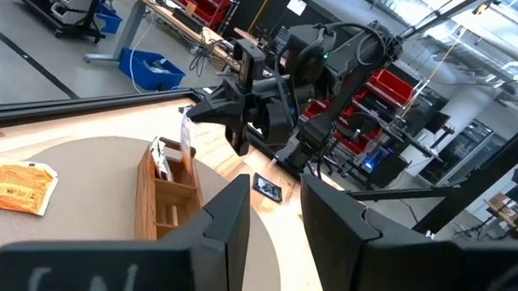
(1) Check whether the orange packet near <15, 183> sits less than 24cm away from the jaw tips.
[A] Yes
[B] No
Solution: [B] No
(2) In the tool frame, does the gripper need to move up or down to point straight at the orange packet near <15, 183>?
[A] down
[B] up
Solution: [A] down
